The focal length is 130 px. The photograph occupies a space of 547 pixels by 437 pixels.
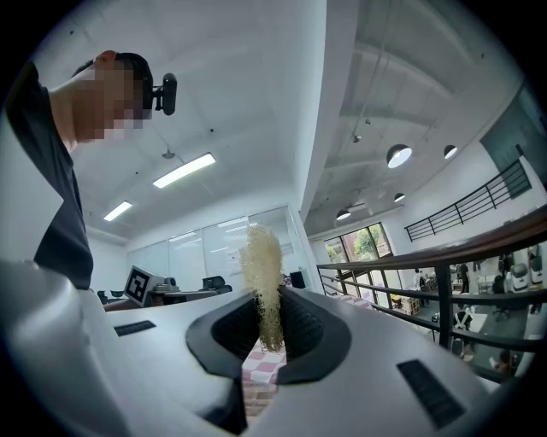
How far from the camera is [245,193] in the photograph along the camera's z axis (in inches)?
113.10

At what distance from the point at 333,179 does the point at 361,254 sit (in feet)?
12.270

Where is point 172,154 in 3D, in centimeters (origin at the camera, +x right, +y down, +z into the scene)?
(-139.1, -91.4, 138.3)

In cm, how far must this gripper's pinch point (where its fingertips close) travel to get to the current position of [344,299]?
109.3

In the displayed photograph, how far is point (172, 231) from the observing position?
2.714 metres

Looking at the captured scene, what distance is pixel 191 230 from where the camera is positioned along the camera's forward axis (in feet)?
8.781

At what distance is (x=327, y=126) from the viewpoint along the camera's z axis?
37.89 inches

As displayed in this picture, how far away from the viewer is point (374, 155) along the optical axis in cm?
334.0

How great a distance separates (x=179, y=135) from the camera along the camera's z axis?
184.8cm

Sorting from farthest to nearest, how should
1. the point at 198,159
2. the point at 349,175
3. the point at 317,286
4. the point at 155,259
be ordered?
the point at 349,175, the point at 155,259, the point at 317,286, the point at 198,159

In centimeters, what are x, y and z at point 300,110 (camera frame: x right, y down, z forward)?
(28.7, -117.3, 109.7)

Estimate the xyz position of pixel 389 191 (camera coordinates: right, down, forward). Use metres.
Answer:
(4.945, -1.261, 4.309)

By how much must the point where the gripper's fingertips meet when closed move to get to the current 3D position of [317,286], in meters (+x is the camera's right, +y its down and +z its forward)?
(0.806, 1.129, 2.004)

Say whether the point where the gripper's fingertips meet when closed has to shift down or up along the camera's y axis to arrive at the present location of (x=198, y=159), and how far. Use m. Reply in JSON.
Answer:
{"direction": "up", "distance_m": 0.964}

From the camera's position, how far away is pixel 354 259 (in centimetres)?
518.2

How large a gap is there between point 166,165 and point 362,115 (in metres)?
4.485

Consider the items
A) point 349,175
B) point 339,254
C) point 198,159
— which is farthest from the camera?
point 339,254

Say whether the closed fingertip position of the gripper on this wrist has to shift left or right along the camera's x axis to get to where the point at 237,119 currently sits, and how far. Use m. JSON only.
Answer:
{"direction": "left", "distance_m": 0.659}

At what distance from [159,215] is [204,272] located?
2.231 meters

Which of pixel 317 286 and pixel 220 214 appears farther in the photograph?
pixel 220 214

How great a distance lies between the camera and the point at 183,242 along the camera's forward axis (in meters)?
2.616

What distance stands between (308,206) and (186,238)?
2802 mm

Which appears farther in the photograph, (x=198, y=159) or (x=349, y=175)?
(x=349, y=175)

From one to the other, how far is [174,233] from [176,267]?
32.61 inches

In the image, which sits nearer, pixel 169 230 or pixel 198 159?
pixel 198 159

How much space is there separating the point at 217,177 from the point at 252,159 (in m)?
1.026

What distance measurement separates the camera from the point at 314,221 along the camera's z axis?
5.587m
